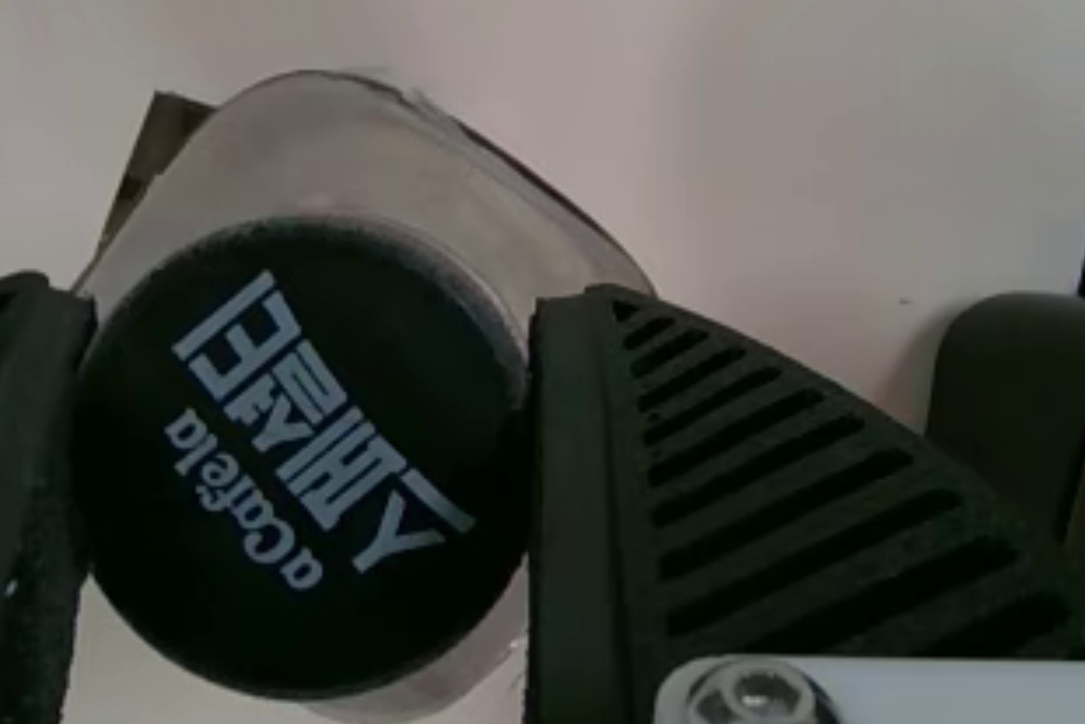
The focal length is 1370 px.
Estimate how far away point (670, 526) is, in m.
0.09
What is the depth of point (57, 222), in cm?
33.2
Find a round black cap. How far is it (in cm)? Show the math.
Position in the image: (306, 494)
Edges: (301, 222), (301, 697)
Apparent span = 697 - 222 = 475 px
True span ≈ 4.2 cm
Distance = focal length * true span / apparent span = 1370 * 4.2 / 475 = 12.1 cm
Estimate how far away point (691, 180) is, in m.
0.32
